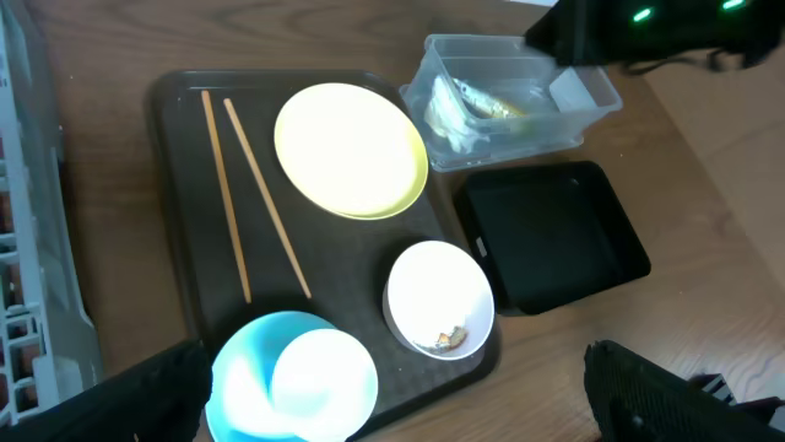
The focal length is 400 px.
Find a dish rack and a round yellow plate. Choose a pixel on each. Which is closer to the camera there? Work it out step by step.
Dish rack: pixel (50, 355), depth ≈ 21.9 cm
Round yellow plate: pixel (350, 147), depth ≈ 47.9 cm
Compare the depths: 21.9 < 47.9
Closer: dish rack
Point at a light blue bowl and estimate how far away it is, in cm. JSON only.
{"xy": [243, 421], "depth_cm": 32.5}
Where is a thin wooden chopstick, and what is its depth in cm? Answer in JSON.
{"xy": [227, 102], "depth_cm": 44.0}
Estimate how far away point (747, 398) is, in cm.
58.5
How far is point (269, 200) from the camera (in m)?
0.412
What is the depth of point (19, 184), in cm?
24.7
